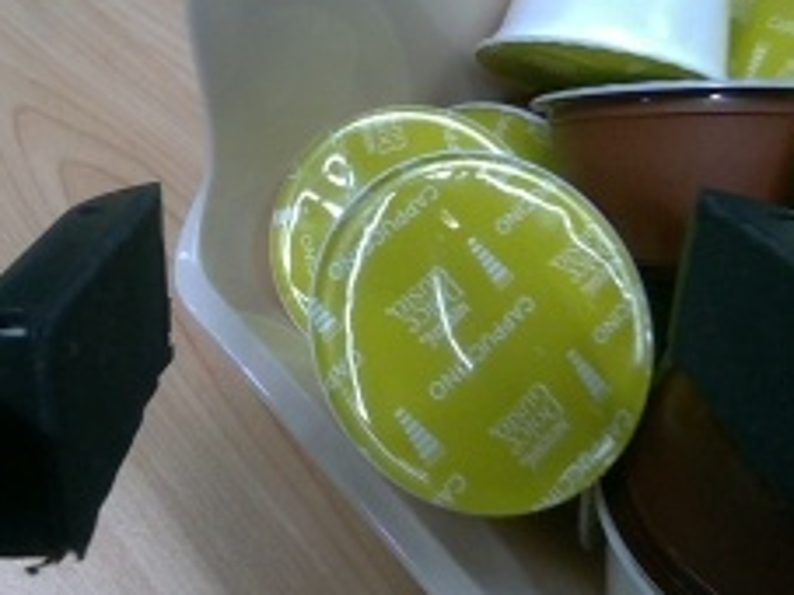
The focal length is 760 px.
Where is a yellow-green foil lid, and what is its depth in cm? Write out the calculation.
Location: (480, 323)
Edges: (354, 205), (613, 465)
Span in the image = √((613 − 354)² + (465 − 205)²) = 367 px
Physical span ≈ 5.3 cm
Depth = focal length × physical span ÷ span in the image = 760 × 5.3 ÷ 367 = 11.0 cm
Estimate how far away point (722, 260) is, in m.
0.08
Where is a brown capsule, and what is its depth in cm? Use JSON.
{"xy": [669, 159], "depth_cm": 11.5}
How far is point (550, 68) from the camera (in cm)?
14.9
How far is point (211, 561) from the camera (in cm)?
16.4
